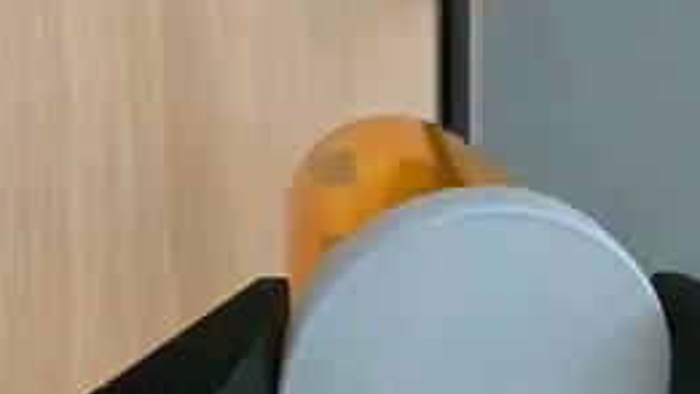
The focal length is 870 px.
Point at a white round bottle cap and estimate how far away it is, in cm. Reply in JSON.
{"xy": [476, 365], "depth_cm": 9.4}
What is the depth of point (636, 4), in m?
1.281
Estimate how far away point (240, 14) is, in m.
0.200
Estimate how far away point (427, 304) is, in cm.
9.1
